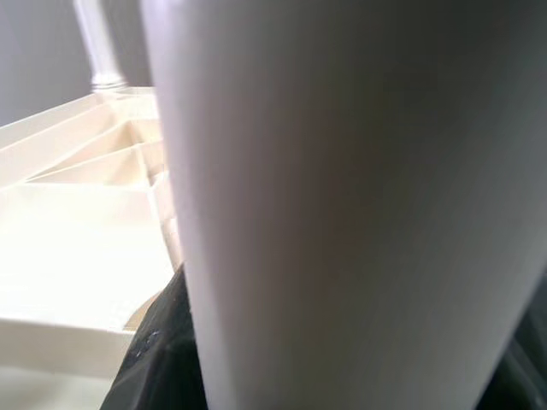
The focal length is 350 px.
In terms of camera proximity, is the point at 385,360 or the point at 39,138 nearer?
the point at 385,360

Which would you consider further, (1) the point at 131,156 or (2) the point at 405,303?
(1) the point at 131,156

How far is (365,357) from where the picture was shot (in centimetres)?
5.9

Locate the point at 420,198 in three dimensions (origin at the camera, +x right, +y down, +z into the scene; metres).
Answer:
(0.020, 0.000, 0.047)

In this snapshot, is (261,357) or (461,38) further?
(261,357)

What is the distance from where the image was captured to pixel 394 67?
0.135 ft

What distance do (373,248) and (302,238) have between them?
1.0 centimetres

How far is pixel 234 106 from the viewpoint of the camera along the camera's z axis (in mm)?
47

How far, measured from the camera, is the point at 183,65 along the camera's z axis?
4.8cm

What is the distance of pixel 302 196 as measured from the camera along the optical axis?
0.159 ft

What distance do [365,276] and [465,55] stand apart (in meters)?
0.03

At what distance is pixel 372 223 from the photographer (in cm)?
4.8

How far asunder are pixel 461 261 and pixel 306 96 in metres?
0.03

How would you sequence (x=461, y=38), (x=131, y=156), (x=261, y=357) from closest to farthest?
1. (x=461, y=38)
2. (x=261, y=357)
3. (x=131, y=156)

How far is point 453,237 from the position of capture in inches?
1.92

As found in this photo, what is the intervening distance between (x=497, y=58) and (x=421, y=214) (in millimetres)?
21

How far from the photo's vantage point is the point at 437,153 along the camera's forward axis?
44 mm

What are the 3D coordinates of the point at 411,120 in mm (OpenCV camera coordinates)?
(17, -10, 43)

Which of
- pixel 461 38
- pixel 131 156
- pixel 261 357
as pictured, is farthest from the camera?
pixel 131 156

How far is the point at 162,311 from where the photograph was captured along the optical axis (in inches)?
2.63

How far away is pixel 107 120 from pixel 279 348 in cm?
41.9

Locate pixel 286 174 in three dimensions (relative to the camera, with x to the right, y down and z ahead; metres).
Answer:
(0.002, -0.004, 0.048)
